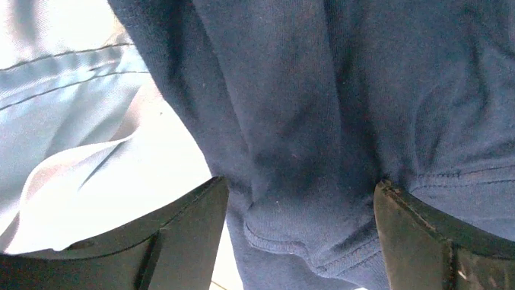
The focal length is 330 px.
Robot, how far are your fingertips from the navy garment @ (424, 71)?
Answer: Approx. 71 millimeters.
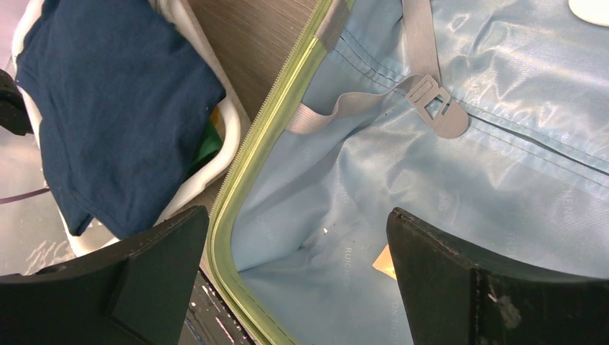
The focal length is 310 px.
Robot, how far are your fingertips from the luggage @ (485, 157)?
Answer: Approx. 194 millimeters.
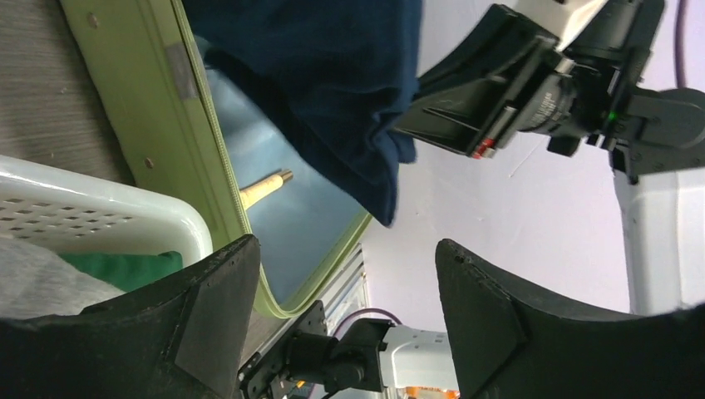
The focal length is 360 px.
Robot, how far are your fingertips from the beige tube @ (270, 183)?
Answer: Approx. 324 millimeters.
